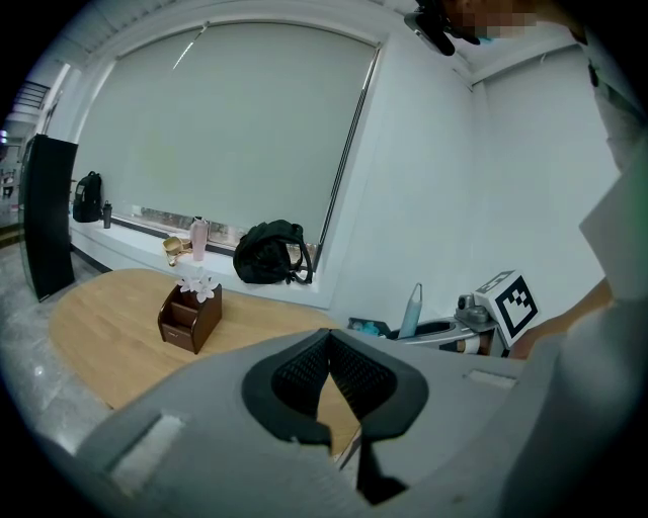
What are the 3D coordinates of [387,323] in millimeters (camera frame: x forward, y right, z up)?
(1043, 451, -493)

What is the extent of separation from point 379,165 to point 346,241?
47.4 cm

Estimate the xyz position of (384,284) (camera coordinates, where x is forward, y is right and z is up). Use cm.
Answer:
(95.3, 37.5, -18.1)

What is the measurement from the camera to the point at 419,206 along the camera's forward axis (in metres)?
0.869

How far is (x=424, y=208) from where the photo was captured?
87.7cm

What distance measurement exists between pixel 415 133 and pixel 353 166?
1.742ft

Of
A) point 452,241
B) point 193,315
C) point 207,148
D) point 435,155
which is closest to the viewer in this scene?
point 193,315

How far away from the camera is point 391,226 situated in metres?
0.864

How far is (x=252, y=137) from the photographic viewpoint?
773mm

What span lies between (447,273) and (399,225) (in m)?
0.652

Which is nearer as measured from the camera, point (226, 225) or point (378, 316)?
point (226, 225)

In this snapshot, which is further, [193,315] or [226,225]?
[226,225]

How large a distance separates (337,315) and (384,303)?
33.2cm

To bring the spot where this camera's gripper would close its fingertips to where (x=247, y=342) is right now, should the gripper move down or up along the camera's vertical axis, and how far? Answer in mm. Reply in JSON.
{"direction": "down", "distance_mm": 171}

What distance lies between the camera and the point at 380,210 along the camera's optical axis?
2.722ft

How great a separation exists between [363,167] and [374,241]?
0.419 meters

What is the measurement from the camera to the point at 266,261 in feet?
2.449

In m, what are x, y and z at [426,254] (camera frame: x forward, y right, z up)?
(0.964, 0.703, 0.018)

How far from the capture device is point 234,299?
0.488 metres

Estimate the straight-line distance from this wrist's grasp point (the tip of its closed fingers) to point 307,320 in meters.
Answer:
0.448

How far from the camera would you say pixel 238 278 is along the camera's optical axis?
77.3cm

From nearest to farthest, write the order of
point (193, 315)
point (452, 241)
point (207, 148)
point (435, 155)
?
point (193, 315)
point (207, 148)
point (435, 155)
point (452, 241)

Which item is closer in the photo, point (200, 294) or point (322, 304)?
point (200, 294)

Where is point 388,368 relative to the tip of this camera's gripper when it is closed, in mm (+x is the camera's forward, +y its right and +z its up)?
(-56, 18, 6)

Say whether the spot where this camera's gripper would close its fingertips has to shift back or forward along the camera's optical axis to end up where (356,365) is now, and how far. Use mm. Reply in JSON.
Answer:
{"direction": "back", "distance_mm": 37}

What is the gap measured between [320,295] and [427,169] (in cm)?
106.9

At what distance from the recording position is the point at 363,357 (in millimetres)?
69
